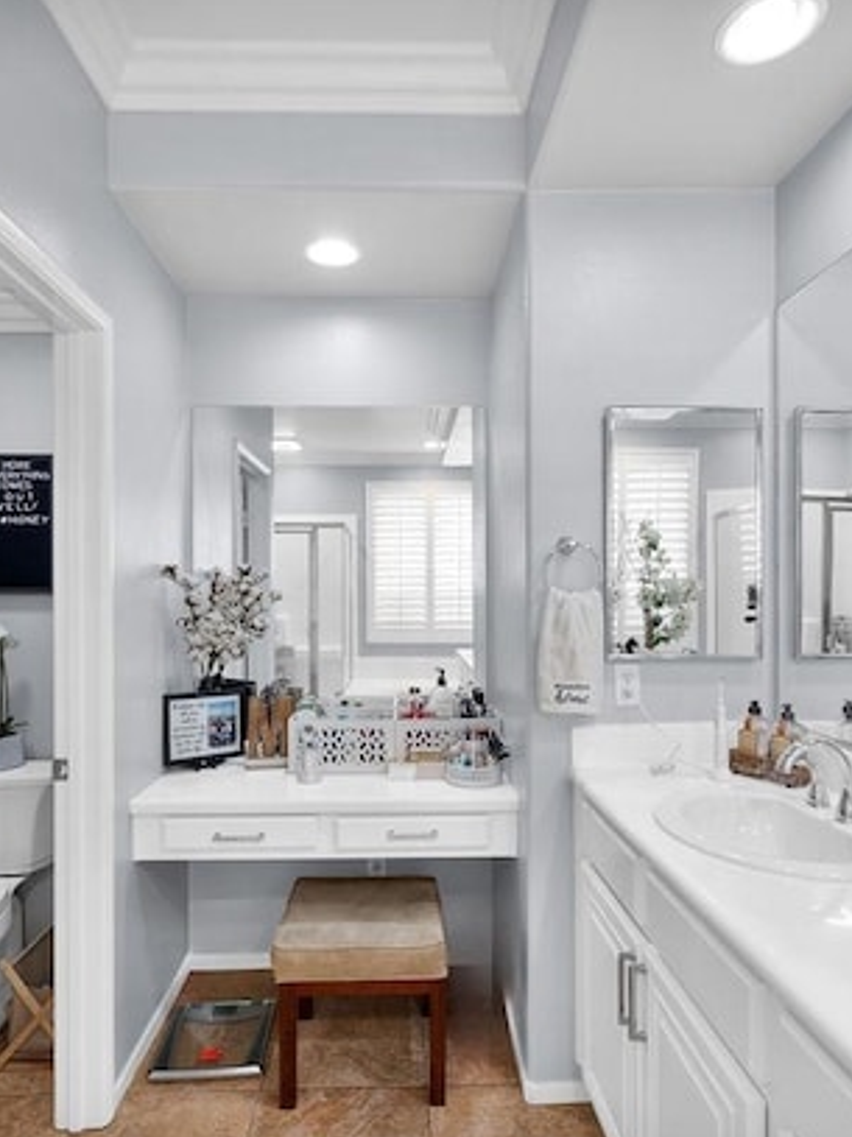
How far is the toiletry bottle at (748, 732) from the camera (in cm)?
189.5
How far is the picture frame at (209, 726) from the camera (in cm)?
244.1
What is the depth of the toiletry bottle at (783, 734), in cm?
183.9
